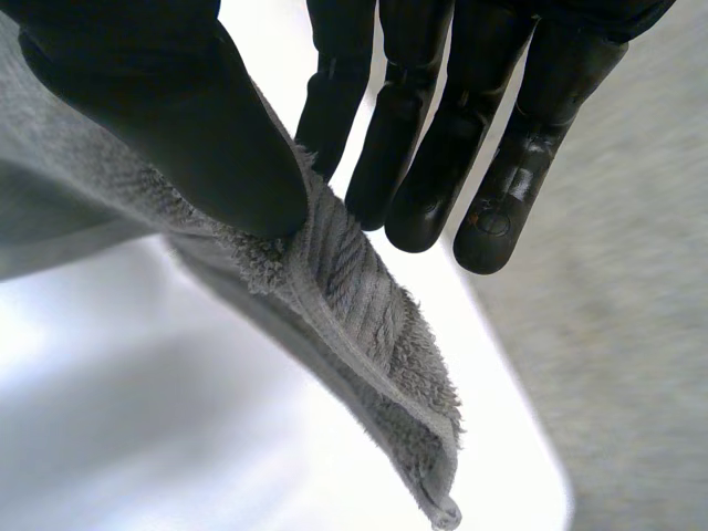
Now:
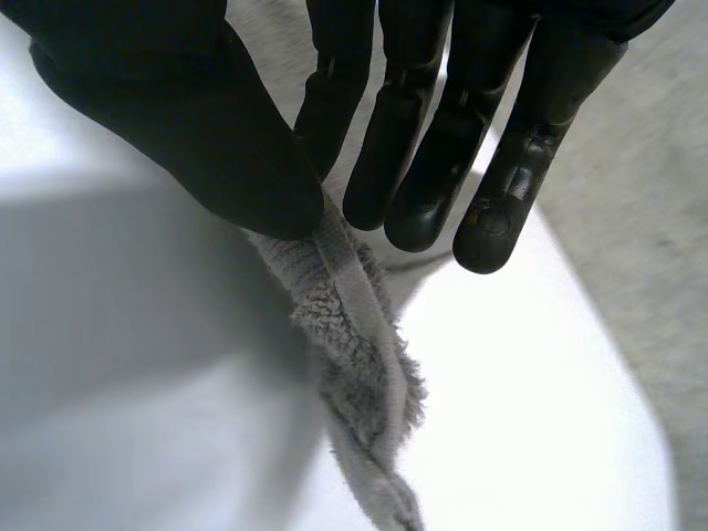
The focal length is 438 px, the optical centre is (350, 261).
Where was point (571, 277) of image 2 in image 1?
[495, 355]
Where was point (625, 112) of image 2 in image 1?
[535, 227]
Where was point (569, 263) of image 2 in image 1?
[498, 342]
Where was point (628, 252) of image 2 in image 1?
[542, 337]
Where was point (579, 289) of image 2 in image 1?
[501, 365]
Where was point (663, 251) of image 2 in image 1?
[567, 339]
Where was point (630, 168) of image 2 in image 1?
[540, 271]
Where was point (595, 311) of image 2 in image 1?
[519, 383]
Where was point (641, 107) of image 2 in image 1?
[546, 225]
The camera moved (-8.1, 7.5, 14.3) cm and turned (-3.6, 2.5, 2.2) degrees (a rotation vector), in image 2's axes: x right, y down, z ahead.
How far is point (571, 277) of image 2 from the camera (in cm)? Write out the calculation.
Same point in image 1: (495, 355)
Lens distortion: small
Without the rotation = (495, 355) rotated by (3.6, -2.5, -2.2) degrees = (476, 320)
Parallax in x = 476 - 571 = -95 px
Pixels from centre = 476 - 350 = 126 px
Depth = (focal length * move right - pixels from centre * move ahead) / parallax = (438 * (-8.1) - 126 * 14.3) / (-95) = (-3547.8 - 1801.8) / (-95) = -5349.6 / (-95) = 56.3 cm
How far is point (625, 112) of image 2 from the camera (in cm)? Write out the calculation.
Same point in image 1: (535, 227)
Lens distortion: small
Without the rotation = (535, 227) rotated by (3.6, -2.5, -2.2) degrees = (512, 193)
Parallax in x = 512 - 625 = -113 px
Pixels from centre = 512 - 350 = 162 px
Depth = (focal length * move right - pixels from centre * move ahead) / parallax = (438 * (-8.1) - 162 * 14.3) / (-113) = (-3547.8 - 2316.6) / (-113) = -5864.4 / (-113) = 51.9 cm
